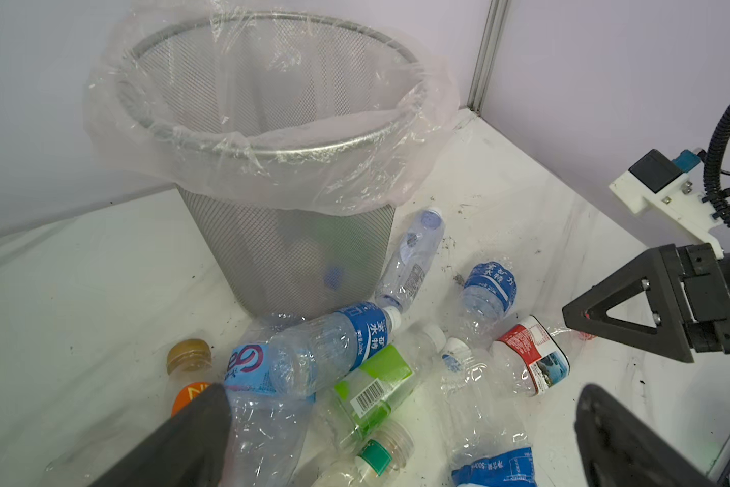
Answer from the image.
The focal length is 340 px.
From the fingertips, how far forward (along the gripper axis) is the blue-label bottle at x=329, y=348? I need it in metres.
0.191 metres.
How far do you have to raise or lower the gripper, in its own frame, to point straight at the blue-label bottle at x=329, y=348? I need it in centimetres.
18.6 centimetres down.
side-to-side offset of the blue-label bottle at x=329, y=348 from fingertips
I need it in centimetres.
7.5 centimetres left.
